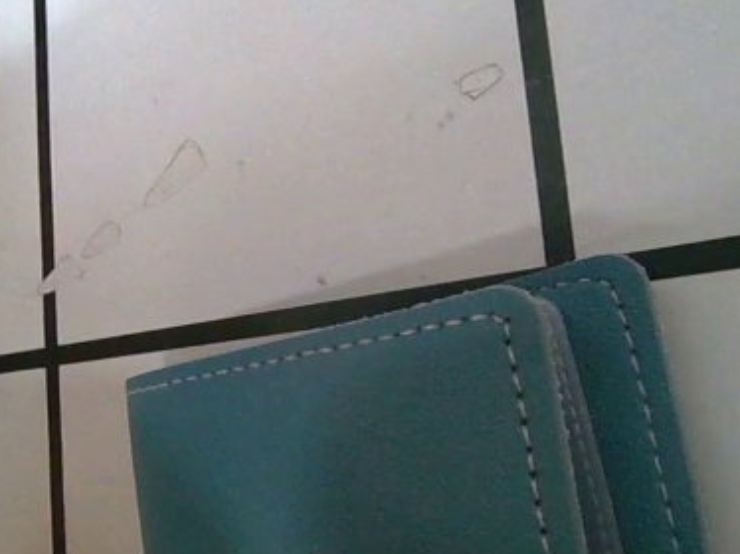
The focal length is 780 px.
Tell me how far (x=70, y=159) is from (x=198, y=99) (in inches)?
1.31

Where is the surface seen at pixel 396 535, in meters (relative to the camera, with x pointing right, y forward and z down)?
(0.003, 0.094, 0.031)

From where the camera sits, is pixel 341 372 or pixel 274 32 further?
pixel 274 32

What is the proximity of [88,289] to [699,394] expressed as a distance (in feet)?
0.349

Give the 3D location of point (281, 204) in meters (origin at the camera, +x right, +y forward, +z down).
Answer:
(-0.015, 0.128, -0.012)

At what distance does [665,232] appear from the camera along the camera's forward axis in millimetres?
102

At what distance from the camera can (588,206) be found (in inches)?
4.19

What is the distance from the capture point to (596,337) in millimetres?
99

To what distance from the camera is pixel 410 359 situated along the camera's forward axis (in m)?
0.095

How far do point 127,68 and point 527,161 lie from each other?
8.1cm

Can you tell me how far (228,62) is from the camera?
137 millimetres

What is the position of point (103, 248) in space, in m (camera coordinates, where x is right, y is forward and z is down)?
(-0.051, 0.146, -0.006)

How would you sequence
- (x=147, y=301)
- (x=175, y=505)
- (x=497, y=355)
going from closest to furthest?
(x=497, y=355) → (x=175, y=505) → (x=147, y=301)

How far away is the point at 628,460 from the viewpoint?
0.315ft

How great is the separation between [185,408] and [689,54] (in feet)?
0.273

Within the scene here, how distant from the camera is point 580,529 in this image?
8.5 centimetres

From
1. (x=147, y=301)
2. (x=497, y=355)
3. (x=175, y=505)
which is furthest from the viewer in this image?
(x=147, y=301)

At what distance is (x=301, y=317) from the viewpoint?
124 millimetres

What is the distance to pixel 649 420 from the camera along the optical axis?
0.095 meters

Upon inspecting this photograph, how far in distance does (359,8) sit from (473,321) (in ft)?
0.196

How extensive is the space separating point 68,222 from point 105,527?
6.0 cm

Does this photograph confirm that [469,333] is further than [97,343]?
No

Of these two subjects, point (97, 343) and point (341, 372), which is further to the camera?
point (97, 343)
